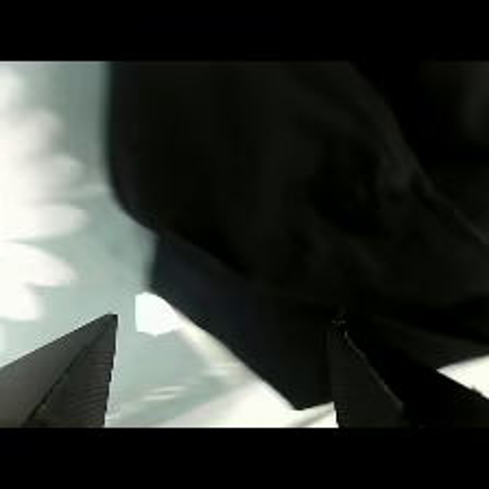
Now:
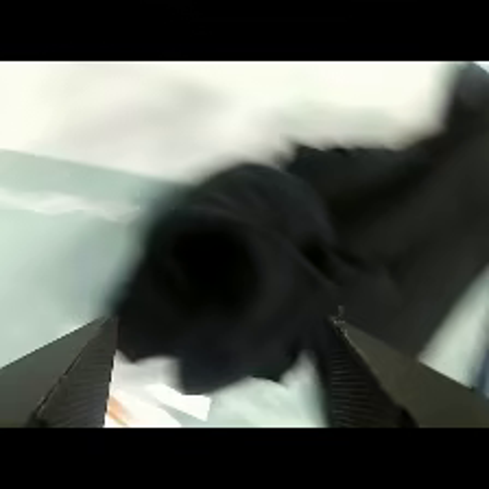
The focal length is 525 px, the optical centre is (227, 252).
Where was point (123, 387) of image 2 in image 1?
out of view
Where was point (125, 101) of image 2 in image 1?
out of view
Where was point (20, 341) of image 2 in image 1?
out of view
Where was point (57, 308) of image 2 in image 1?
out of view
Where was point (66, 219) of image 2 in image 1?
out of view
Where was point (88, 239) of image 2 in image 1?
out of view
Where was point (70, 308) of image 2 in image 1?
out of view
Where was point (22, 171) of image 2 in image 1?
out of view
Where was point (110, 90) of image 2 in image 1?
out of view
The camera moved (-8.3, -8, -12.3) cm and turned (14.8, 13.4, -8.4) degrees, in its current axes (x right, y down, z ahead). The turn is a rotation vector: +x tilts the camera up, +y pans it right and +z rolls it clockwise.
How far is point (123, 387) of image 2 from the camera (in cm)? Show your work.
Same point in image 1: out of view, so can't triangulate
Estimated depth: about 26.8 cm
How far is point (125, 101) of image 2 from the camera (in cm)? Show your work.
Same point in image 1: out of view, so can't triangulate
Estimated depth: about 23.7 cm
